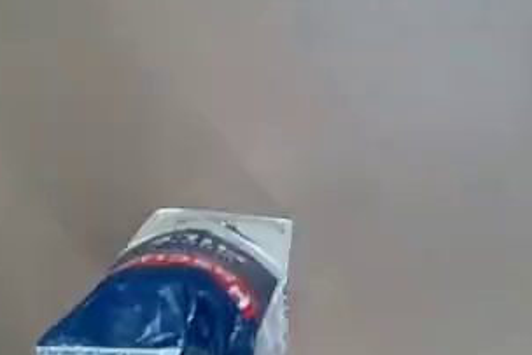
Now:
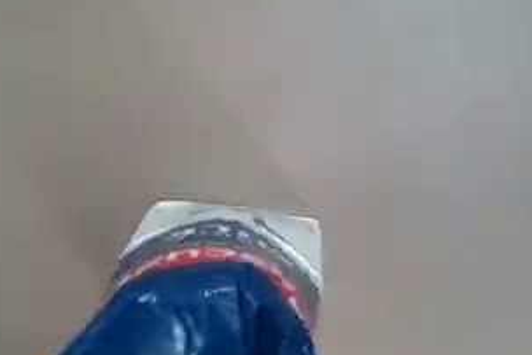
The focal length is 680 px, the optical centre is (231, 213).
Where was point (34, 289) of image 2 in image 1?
[51, 289]
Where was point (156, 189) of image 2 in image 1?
[152, 202]
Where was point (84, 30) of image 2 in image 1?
[87, 70]
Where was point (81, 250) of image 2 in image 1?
[90, 255]
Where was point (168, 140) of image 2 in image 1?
[161, 160]
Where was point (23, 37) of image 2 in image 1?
[36, 77]
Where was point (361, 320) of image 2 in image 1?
[329, 307]
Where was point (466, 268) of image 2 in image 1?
[416, 260]
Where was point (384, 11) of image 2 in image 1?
[338, 46]
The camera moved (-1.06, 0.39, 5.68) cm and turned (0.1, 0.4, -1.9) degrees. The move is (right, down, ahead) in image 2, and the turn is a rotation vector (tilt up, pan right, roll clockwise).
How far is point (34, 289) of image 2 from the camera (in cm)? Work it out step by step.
Match in image 1: (51, 289)
Lens distortion: small
Corrected for the turn = (51, 289) rotated by (-0.1, -0.4, 1.9) degrees = (43, 284)
Parallax in x = 43 − 34 = 9 px, too small to triangulate
Depth by eye ≈ 32.1 cm
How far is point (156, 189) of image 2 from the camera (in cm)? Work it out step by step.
Match in image 1: (152, 202)
Lens distortion: small
Corrected for the turn = (152, 202) rotated by (-0.1, -0.4, 1.9) degrees = (148, 200)
Parallax in y = 200 − 189 = 11 px
Pixels from centre = 200 − 213 = -13 px
Depth = (focal length × move down − pixels from centre × move ahead) ÷ parallax = (680 × 0.39 − (-13) × 5.68) ÷ 11 = (265.2 − (-73.84)) ÷ 11 = 339.04 ÷ 11 = 30.8 cm
